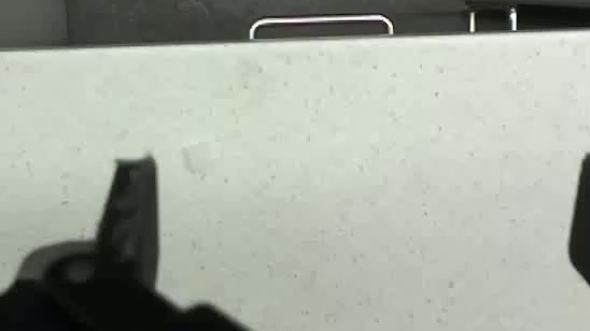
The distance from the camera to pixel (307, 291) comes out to 51 centimeters.
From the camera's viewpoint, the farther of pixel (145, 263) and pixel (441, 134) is pixel (441, 134).
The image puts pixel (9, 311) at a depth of 11 centimeters.
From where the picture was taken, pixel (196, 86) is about 48 centimeters away.
